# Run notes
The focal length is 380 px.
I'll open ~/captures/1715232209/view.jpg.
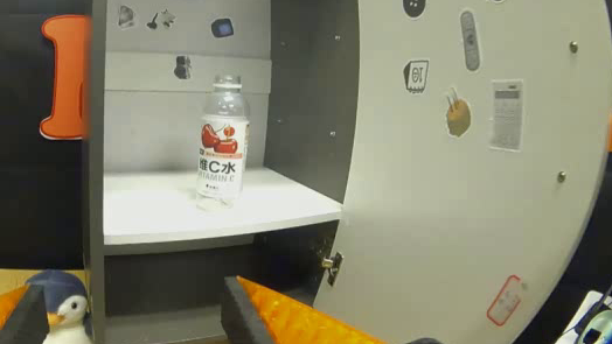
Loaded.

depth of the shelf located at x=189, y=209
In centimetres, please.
48.4 cm

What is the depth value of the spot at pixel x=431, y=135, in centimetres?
43.6 cm

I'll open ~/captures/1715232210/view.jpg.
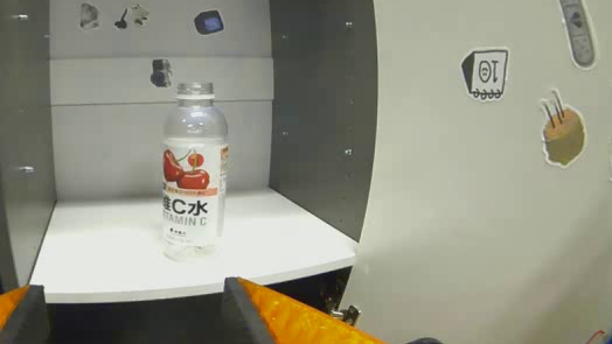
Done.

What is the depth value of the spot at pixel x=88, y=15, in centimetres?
43.5 cm

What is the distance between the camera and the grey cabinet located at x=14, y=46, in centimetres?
22.5 cm

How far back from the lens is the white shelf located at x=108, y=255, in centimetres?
34.3 cm

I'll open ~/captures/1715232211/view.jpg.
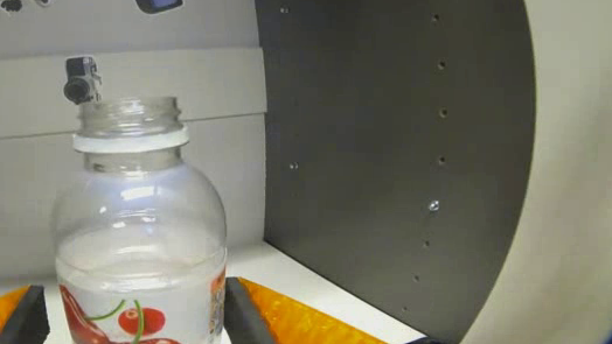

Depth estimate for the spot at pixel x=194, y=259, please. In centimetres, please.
11.7 cm

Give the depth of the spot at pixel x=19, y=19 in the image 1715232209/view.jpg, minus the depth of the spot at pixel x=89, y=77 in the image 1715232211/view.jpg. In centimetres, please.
28.4 cm

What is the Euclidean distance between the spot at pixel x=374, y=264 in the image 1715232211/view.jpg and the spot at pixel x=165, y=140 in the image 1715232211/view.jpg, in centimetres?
22.9 cm

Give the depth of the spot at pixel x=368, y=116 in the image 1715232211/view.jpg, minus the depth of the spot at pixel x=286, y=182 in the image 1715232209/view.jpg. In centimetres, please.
-40.2 cm

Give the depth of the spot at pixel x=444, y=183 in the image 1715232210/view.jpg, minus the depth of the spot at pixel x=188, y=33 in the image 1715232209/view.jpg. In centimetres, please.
-31.5 cm

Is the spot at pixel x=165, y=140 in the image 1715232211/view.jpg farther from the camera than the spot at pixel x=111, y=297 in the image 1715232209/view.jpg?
nope

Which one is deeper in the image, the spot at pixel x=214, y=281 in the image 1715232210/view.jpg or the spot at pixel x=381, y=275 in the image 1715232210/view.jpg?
the spot at pixel x=381, y=275 in the image 1715232210/view.jpg

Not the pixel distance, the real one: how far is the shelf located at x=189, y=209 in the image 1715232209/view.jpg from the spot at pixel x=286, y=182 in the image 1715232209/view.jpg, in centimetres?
23.4 cm

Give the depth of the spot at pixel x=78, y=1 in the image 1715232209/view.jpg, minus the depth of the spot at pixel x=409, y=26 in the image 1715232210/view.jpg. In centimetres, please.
30.6 cm

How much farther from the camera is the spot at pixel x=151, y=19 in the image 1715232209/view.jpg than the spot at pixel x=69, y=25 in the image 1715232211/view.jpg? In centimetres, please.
32.9 cm

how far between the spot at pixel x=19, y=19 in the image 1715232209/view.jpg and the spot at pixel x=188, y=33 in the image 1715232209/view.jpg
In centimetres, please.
39.5 cm

